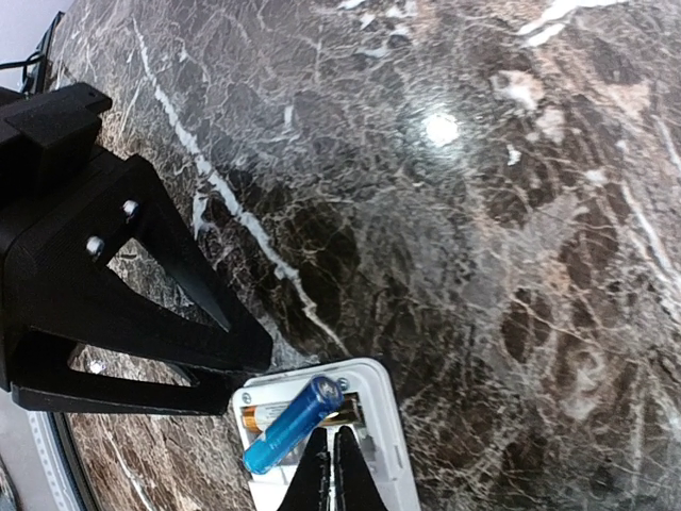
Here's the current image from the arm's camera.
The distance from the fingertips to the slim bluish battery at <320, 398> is 1.4 cm.
